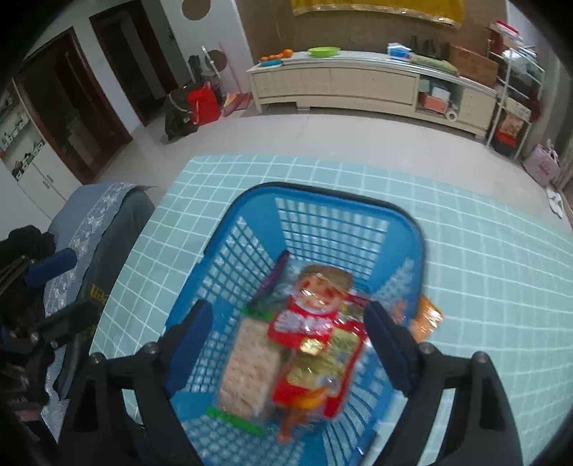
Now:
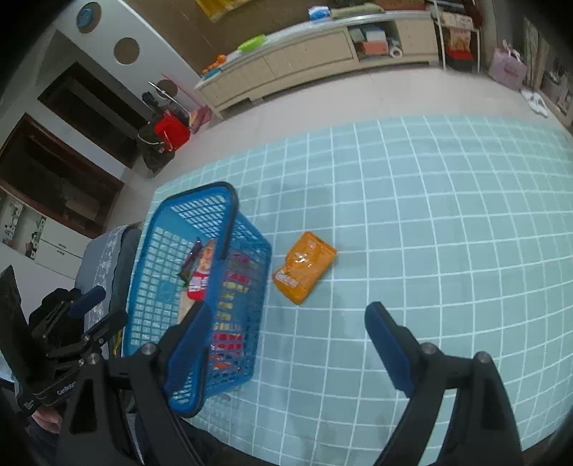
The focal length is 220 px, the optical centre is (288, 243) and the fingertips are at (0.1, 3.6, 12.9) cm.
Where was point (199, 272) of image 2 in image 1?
[299, 306]
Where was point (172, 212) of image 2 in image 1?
[272, 206]
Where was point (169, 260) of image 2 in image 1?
[237, 270]
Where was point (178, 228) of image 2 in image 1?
[266, 229]
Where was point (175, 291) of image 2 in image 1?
[230, 315]
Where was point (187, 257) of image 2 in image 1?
[259, 272]
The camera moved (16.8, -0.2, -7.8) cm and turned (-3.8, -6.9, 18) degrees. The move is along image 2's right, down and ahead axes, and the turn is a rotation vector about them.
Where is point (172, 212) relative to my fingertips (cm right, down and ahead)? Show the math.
Same point in image 1: (272, 206)
Lens distortion: too large to triangulate
Depth ≈ 29.7 cm
Right of the camera ≈ -17.5 cm
Down from the camera ≈ -4.7 cm
Offset = (right, down, depth) − fingertips = (-17.5, -4.7, 29.7) − (0.1, 3.6, 12.9) = (-17.6, -8.3, 16.8) cm
Between the fingers? no
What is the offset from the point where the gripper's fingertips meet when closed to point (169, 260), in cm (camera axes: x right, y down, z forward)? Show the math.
Same point in image 1: (237, 270)
Lens distortion: too large to triangulate
Depth ≈ 30.6 cm
Right of the camera ≈ -18.5 cm
Down from the camera ≈ 2.6 cm
Offset = (right, down, depth) − fingertips = (-18.5, 2.6, 30.6) − (0.1, 3.6, 12.9) = (-18.6, -1.0, 17.7) cm
Between the fingers? no
